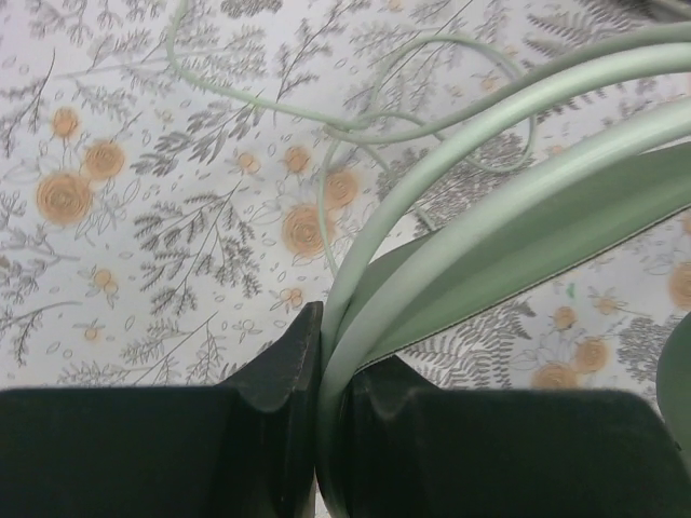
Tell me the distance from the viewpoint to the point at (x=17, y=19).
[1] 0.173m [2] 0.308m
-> 2
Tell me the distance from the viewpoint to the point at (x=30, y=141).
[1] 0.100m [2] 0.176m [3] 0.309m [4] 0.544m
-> 3
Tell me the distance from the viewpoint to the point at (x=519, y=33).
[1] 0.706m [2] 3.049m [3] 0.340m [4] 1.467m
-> 3
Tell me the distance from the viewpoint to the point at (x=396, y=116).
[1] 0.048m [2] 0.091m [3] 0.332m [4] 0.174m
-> 3
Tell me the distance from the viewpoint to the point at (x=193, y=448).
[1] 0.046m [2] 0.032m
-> 2
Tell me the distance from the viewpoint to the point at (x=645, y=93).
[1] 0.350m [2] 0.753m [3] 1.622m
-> 1
